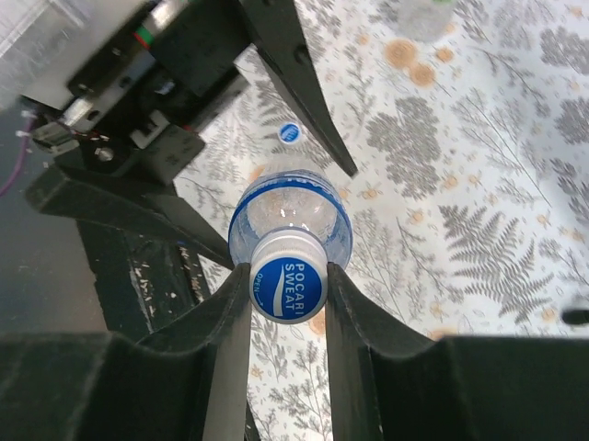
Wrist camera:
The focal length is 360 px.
Which lies at the greater depth: the cap at x=289, y=259 or the bottle at x=424, y=18?
Answer: The bottle.
Is the cap at x=289, y=259's width bigger than 17 mm? Reply YES or NO.
Answer: YES.
